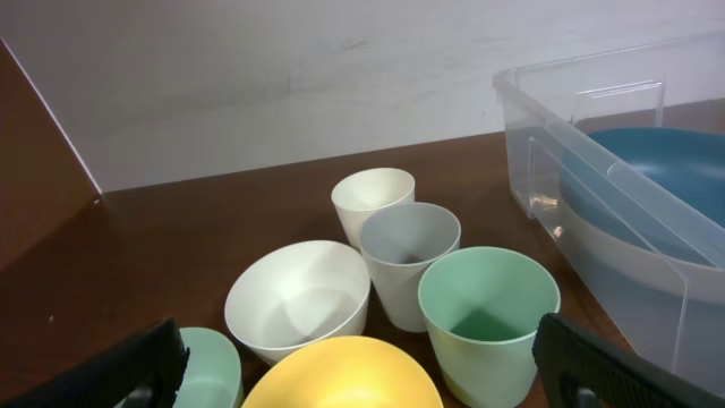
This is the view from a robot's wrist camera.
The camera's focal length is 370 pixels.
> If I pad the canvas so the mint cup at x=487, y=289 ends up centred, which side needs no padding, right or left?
left
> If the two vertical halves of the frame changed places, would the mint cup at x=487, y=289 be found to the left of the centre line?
yes
